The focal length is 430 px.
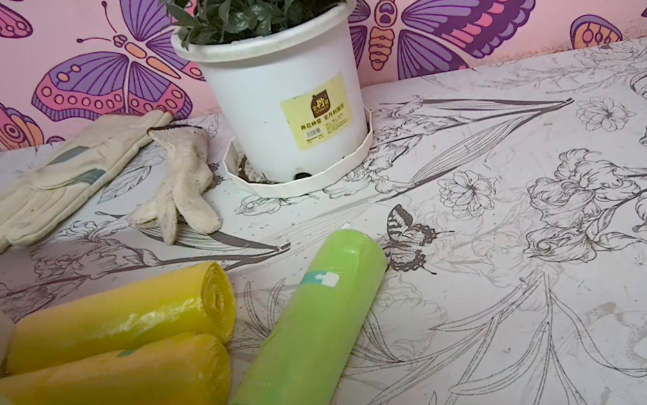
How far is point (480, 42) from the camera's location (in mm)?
572

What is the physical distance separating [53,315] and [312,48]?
26.1 cm

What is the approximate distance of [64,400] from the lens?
0.935 ft

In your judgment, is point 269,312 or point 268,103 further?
point 268,103

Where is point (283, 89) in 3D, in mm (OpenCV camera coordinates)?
(-30, -89, 395)

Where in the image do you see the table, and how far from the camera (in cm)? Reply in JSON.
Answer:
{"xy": [616, 247], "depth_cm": 28.4}

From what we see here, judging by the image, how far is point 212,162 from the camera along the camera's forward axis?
55.0cm

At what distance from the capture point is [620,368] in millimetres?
223

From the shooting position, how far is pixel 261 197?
46.0cm

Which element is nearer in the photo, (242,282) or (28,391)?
(28,391)

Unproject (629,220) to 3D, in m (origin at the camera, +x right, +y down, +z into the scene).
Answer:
(0.240, 0.013, 0.298)

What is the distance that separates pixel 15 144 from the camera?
0.771 m

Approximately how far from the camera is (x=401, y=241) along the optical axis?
1.179ft

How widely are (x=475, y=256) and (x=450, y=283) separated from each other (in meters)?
0.032

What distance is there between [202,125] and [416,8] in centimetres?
31.8

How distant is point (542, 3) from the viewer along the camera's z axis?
0.532 metres

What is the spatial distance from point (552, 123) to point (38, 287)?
20.27 inches

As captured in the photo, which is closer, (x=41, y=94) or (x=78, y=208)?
(x=78, y=208)
